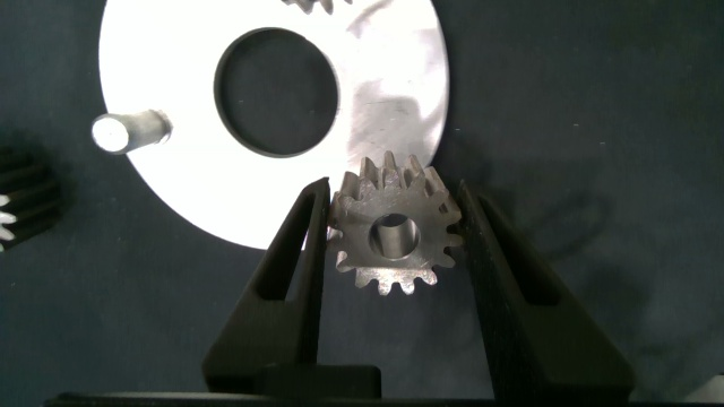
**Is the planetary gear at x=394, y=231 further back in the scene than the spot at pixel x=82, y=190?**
no

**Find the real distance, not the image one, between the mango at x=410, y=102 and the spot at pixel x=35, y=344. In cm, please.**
I can't tell, because I don't see any mango.

